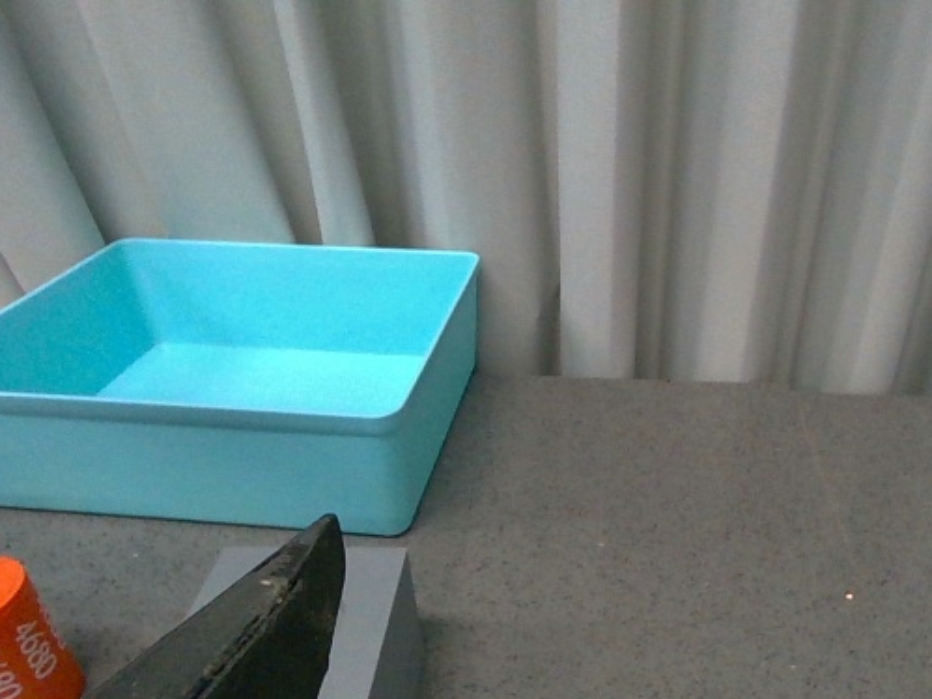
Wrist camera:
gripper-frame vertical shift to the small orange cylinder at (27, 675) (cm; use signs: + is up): -22.8
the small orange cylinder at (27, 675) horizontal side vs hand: left
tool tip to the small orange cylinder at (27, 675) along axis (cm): 15.0
